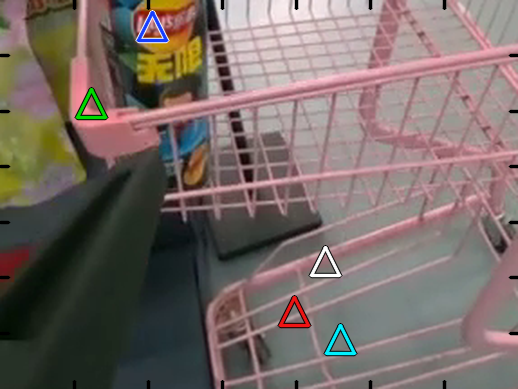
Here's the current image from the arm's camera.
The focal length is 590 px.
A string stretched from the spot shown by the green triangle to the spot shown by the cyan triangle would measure 30.9 inches.
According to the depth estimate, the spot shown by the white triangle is 45.1 inches from the camera.
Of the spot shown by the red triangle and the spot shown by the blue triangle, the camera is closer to the spot shown by the blue triangle.
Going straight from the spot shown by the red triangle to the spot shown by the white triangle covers 4.6 inches.
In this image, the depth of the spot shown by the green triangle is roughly 15.9 inches.
